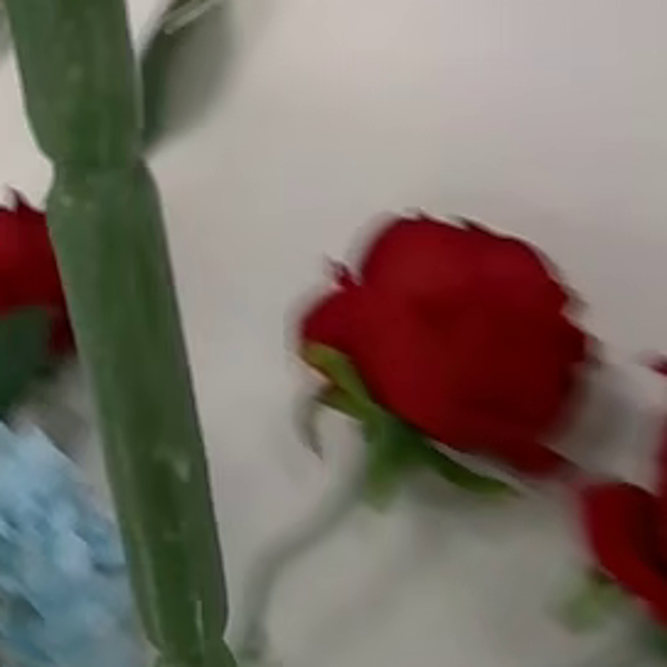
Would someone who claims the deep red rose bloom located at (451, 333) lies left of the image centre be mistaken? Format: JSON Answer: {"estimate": "yes"}
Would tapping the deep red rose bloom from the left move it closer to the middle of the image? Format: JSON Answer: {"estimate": "no"}
